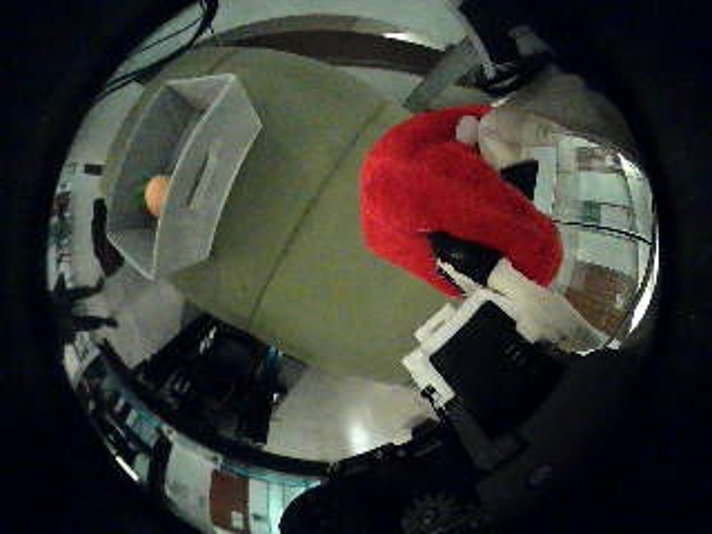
[request] How much distance separates the camera from point <281, 348> in inches? Number only.
[reply] 15.9
[request] Point <212, 290> is how far from point <265, 330> in inches? Number only.
[reply] 6.7
[request] What's the camera depth reading for point <265, 330> in inches? Number only.
[reply] 15.2
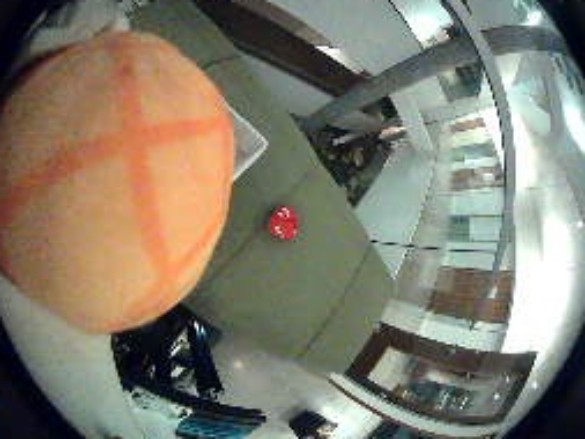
[request] How much distance separates the camera from point <396, 63> in inches? Number only.
[reply] 102.8
[request] Point <396, 63> is how far from point <433, 179> in inches? Number only.
[reply] 110.5
[request] What's the camera depth reading for point <297, 58> in inches? Number only.
[reply] 120.3
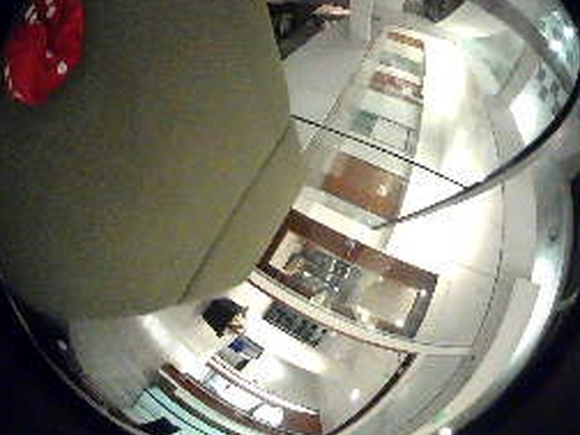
[request] How much distance separates the camera from point <199, 109> in inches? Number only.
[reply] 8.7
[request] Point <164, 125> is how far from point <150, 70> in inches? Number only.
[reply] 3.2
[request] What's the camera depth reading for point <150, 70> in inches? Number only.
[reply] 4.7
